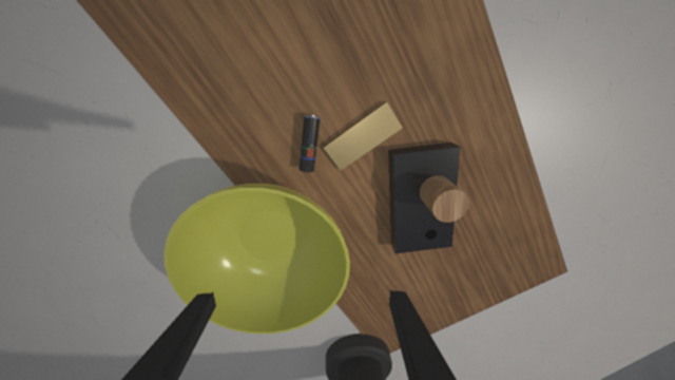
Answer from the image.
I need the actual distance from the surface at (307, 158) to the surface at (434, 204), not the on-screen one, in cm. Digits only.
12

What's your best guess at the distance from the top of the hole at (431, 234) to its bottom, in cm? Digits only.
1

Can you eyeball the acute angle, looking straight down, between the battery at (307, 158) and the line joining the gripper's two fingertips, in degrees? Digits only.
82

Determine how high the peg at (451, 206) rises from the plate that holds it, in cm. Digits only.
3

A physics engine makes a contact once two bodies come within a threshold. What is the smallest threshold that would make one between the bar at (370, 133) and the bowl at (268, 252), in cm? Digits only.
4

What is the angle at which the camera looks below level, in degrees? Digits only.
66

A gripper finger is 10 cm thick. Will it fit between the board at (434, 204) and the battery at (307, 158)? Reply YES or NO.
NO

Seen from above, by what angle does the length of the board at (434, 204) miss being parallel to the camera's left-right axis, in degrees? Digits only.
84

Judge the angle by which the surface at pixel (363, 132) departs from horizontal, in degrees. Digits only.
0

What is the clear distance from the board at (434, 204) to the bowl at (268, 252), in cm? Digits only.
6

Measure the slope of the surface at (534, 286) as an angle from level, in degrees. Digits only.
4

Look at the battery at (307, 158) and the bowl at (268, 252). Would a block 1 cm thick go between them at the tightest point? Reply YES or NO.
YES

